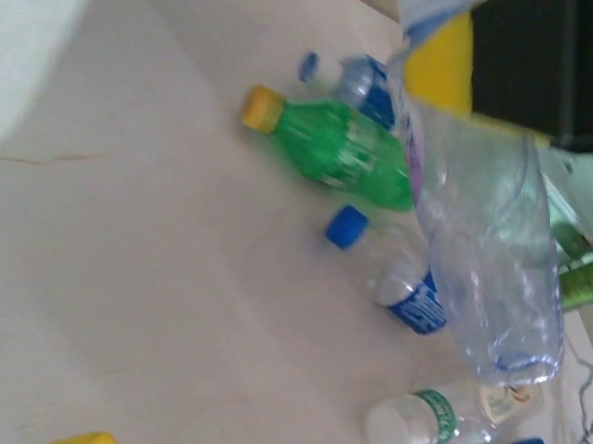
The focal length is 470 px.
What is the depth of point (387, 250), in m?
0.340
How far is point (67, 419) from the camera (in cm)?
20.9
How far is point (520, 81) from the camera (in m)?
0.158
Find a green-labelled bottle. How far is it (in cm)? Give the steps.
Location: (339, 148)
Opposite edges: (318, 179), (348, 106)
Size in the image = √((348 - 318)² + (179 - 106)²) = 79 px
True size ≈ 5.8 cm
Distance = focal length · true size / size in the image = 470 · 5.8 / 79 = 34.5 cm
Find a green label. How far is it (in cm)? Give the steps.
Location: (435, 400)
Opposite edges: (429, 390), (451, 439)
Size in the image = √((451 - 429)² + (439 - 390)²) = 54 px
True size ≈ 3.5 cm
Distance = focal length · true size / size in the image = 470 · 3.5 / 54 = 30.5 cm
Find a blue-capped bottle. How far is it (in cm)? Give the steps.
Location: (387, 251)
Opposite edges: (354, 207), (434, 331)
Size in the image = √((434 - 354)² + (331 - 207)²) = 148 px
True size ≈ 11.2 cm
Distance = focal length · true size / size in the image = 470 · 11.2 / 148 = 35.6 cm
